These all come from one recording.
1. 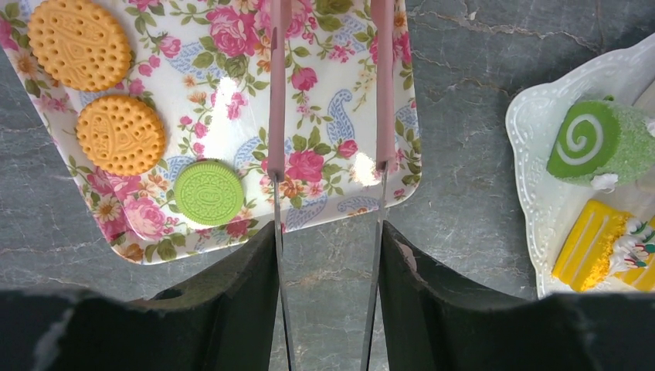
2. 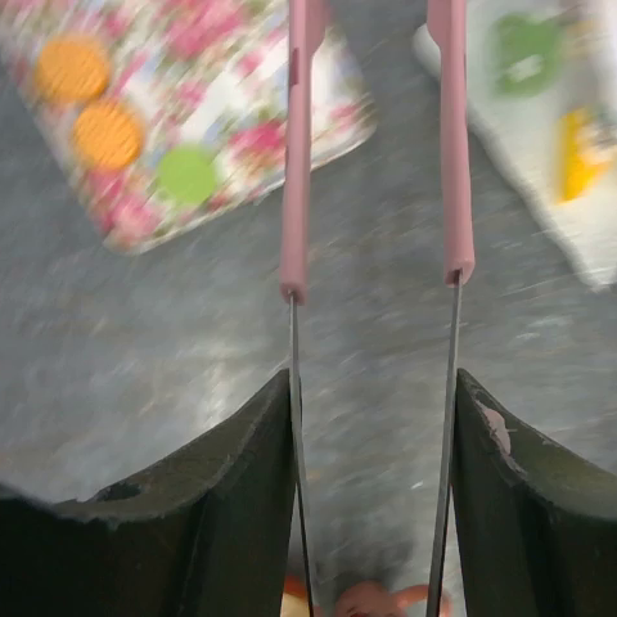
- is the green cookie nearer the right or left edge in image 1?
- left
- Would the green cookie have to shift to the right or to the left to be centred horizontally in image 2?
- left
